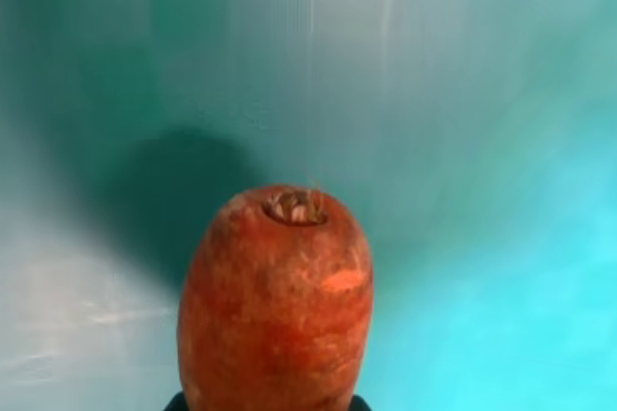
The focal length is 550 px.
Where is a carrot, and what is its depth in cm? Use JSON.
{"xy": [275, 296], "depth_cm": 6.3}
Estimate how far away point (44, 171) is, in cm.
8.9
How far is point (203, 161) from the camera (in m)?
0.09
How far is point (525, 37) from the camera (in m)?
0.09
